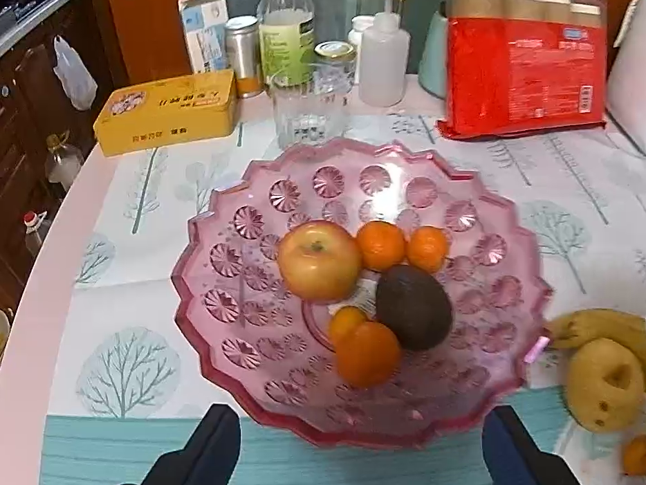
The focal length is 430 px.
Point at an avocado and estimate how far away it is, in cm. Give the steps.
Location: (414, 307)
Edge pixels: (381, 273), (443, 340)
Apparent span = sqrt((443 - 381)**2 + (340 - 273)**2) = 91 px
Actual span ~ 6.8 cm
Depth = focal length * actual span / apparent span = 430 * 6.8 / 91 = 32.1 cm
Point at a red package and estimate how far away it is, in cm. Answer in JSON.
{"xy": [524, 56], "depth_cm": 42.3}
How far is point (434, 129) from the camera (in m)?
0.51
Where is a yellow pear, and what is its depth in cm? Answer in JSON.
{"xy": [607, 382], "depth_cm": 27.4}
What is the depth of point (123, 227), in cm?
39.8
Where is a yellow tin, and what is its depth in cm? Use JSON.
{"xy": [169, 111], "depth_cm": 44.2}
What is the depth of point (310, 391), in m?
0.28
